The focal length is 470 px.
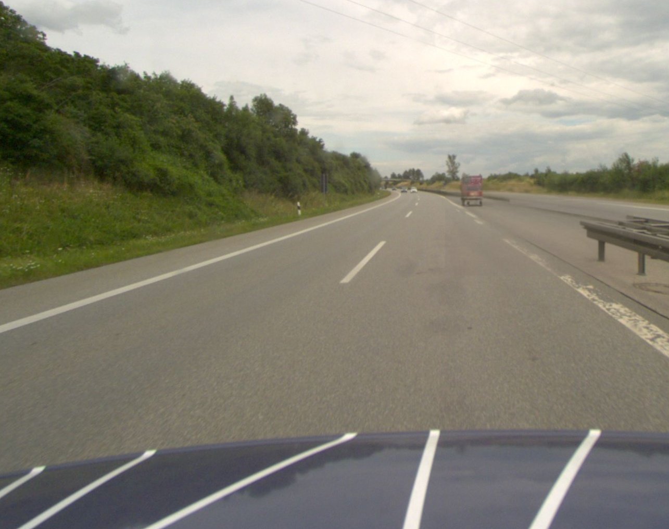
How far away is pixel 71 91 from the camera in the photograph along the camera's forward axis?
24835mm

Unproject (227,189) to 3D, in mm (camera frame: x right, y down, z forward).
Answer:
(-6345, -4922, 31882)

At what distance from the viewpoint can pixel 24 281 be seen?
1077cm

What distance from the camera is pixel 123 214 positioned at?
810 inches

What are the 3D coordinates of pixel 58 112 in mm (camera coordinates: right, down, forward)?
(-12126, -7077, 23955)

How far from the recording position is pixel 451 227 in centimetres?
1824

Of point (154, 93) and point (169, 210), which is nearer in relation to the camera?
point (169, 210)

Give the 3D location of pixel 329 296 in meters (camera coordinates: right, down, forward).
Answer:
(0.02, 0.47, 7.88)

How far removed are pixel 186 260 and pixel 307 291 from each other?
6025mm

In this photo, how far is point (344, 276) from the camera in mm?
9438

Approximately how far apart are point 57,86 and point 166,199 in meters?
6.56

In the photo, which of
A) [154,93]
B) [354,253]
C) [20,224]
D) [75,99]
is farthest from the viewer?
[154,93]

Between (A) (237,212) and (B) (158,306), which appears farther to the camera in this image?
(A) (237,212)

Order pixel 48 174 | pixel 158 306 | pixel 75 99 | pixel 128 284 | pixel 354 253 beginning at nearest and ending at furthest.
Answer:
pixel 158 306
pixel 128 284
pixel 354 253
pixel 48 174
pixel 75 99

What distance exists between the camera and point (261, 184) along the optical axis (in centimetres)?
3863

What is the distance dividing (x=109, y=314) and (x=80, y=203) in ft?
47.1

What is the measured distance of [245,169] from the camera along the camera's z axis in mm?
35618

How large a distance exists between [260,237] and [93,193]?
23.0ft

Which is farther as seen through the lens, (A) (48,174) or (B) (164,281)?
(A) (48,174)

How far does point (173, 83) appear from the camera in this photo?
31.8 meters

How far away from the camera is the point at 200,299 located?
8.38 m

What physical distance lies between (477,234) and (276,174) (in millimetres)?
28479

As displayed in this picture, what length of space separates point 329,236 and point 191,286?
8.44m
